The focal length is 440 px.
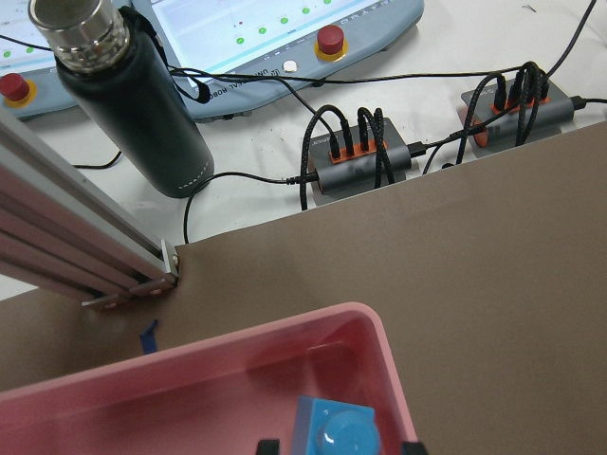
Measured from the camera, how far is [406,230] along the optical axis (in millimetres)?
334

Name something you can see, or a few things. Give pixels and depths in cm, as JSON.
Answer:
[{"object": "dark bottle", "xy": [124, 94], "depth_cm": 31.5}, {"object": "aluminium post", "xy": [76, 246], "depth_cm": 23.1}, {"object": "small blue brick", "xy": [339, 431], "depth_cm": 15.0}]

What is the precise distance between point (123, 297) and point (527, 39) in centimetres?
51.9

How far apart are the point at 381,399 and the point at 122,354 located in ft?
0.617

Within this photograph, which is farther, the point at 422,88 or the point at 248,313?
the point at 422,88

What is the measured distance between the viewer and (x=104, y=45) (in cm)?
29.3

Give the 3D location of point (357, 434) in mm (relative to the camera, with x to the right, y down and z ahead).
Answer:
(18, 71, 149)

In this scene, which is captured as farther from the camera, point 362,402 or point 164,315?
point 164,315

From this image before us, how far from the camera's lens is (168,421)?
298mm

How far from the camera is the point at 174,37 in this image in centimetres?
52.1

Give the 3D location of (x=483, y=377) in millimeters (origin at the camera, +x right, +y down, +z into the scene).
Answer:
(120, 102, 295)

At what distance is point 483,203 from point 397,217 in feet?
0.218

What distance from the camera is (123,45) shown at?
11.90 inches

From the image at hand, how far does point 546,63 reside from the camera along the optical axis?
0.504 metres

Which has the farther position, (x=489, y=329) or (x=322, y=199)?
(x=322, y=199)

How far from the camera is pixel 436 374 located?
0.978 ft

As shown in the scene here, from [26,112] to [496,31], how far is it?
1.837 ft

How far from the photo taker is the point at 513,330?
0.305 meters
